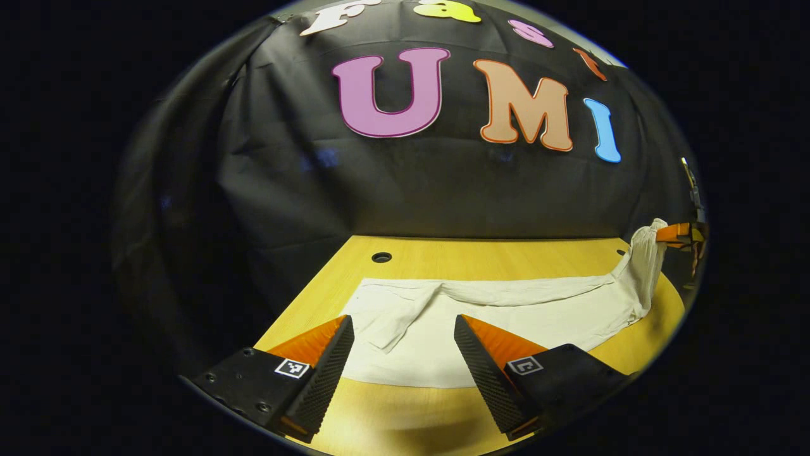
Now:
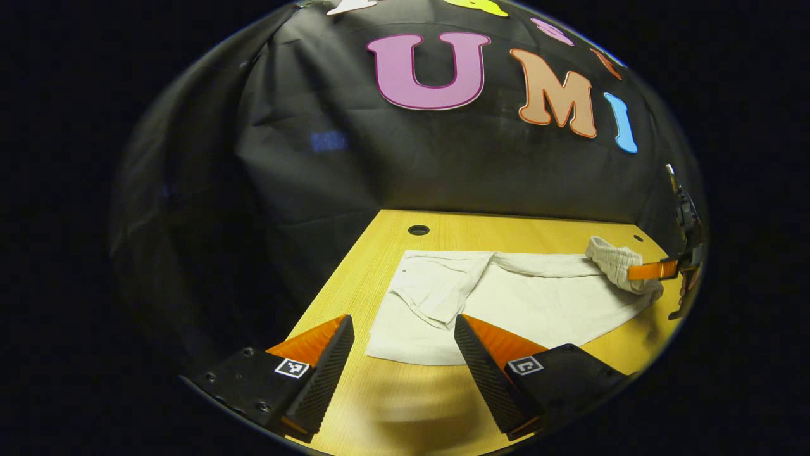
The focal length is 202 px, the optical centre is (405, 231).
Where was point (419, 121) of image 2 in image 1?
[380, 149]
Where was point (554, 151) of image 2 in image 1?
[524, 169]
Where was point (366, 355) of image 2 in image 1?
hidden
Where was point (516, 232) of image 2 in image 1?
[481, 256]
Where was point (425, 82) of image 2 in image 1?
[384, 108]
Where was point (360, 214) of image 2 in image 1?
[332, 240]
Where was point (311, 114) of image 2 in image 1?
[282, 144]
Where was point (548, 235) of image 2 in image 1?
[518, 257]
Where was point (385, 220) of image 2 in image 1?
[352, 247]
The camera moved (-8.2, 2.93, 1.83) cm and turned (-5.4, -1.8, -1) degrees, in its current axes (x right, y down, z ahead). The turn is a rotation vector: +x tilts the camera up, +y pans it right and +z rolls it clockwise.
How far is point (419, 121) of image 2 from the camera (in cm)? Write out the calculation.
Match in image 1: (380, 149)
Lens distortion: too large to triangulate
Estimated depth ≈ 45.6 cm
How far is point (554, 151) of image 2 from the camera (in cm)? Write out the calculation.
Match in image 1: (524, 169)
Lens distortion: too large to triangulate
Estimated depth ≈ 42.8 cm
